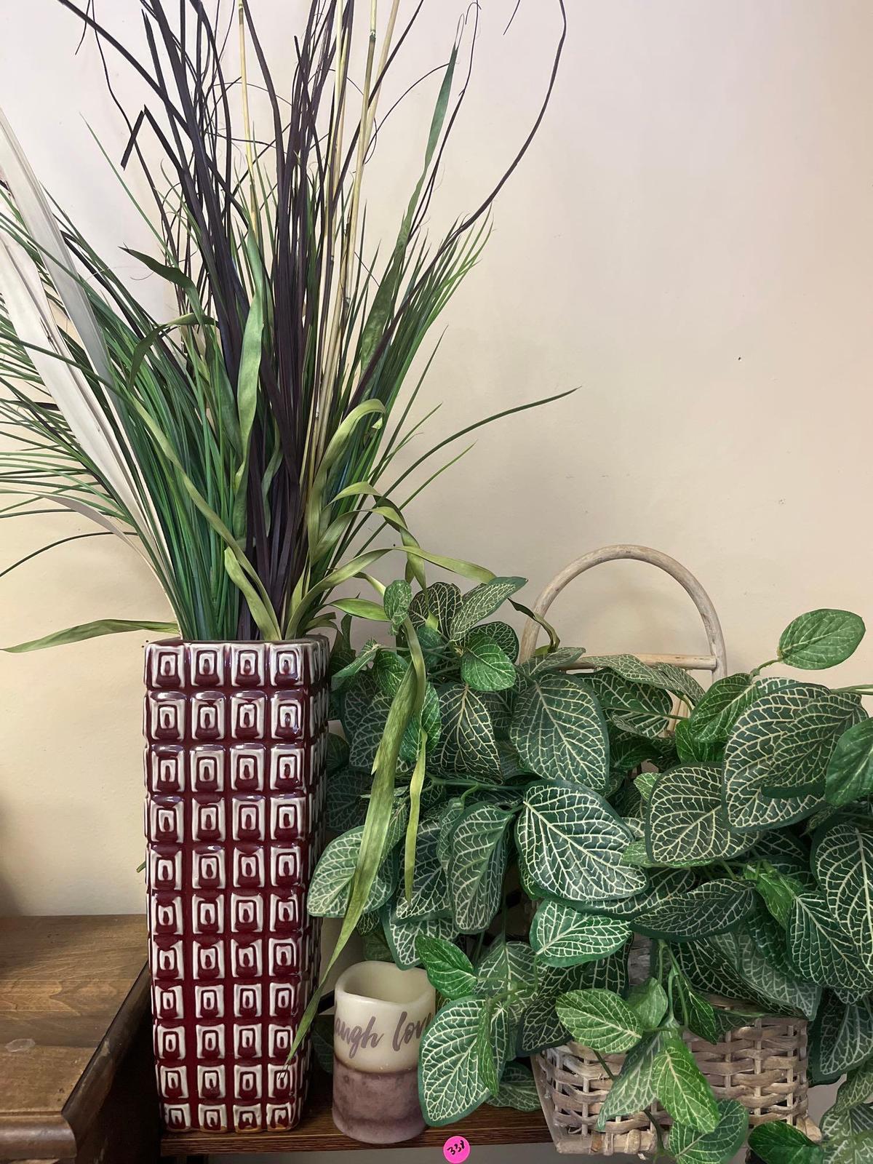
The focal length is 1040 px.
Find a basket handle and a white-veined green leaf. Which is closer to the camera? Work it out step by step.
Basket handle: at (669, 568), depth ≈ 86.7 cm
White-veined green leaf: at (771, 758), depth ≈ 57.9 cm
Comparison: 57.9 < 86.7
Closer: white-veined green leaf
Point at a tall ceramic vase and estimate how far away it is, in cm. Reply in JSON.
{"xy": [233, 873], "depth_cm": 69.1}
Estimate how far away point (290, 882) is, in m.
0.694
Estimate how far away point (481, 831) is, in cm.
64.9
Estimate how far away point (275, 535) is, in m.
0.725
